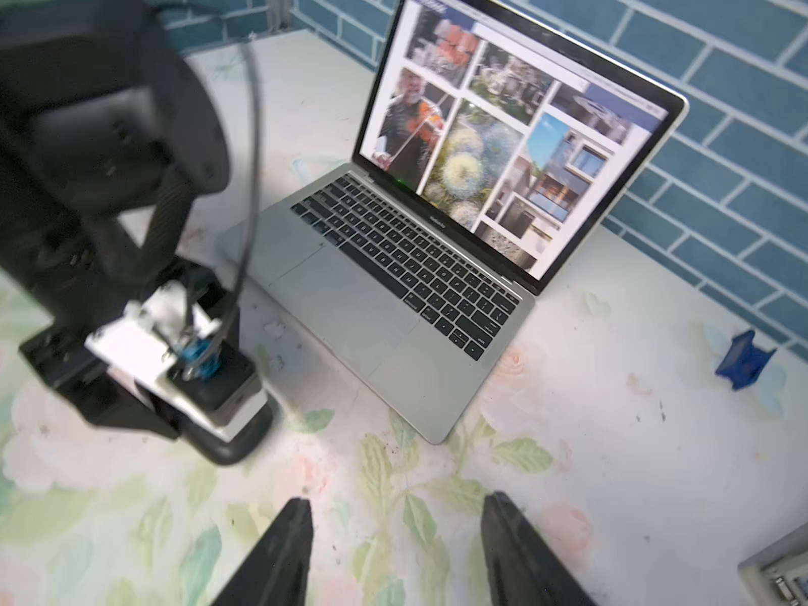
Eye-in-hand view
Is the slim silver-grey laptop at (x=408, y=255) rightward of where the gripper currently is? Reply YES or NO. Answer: YES
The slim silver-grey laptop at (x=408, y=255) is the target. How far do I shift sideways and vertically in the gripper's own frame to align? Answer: right by 23 millimetres and down by 41 millimetres
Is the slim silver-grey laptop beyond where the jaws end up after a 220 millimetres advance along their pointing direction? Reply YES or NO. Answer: YES
